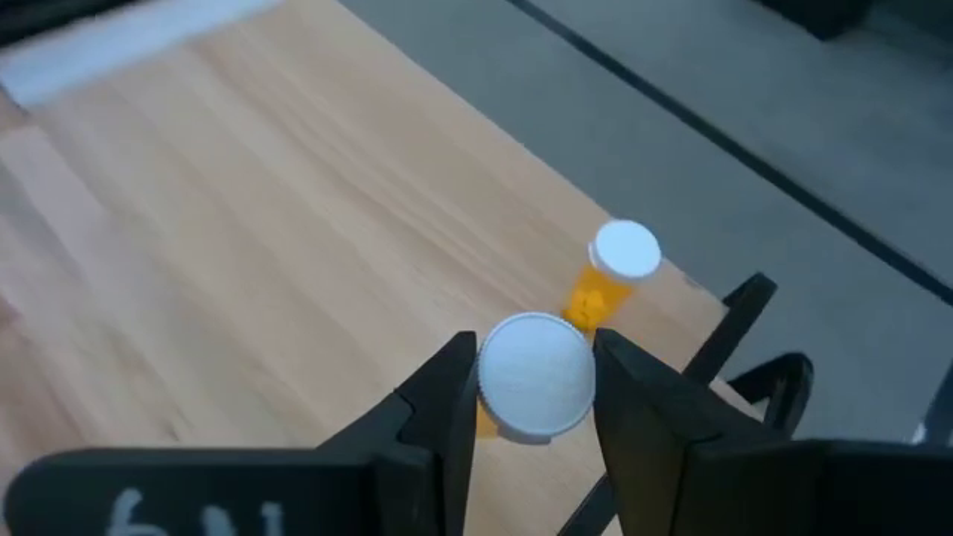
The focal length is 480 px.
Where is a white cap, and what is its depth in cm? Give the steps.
Location: (533, 364)
Edges: (536, 313), (536, 442)
Size in pixels = 442 − 313 = 129 px
Actual size ≈ 2.5 cm
Depth = focal length × actual size / size in pixels = 480 × 2.5 / 129 = 9.3 cm
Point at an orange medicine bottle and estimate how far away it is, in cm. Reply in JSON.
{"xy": [623, 262], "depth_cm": 18.9}
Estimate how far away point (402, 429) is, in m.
0.064
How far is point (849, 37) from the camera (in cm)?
219.2
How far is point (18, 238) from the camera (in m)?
0.382
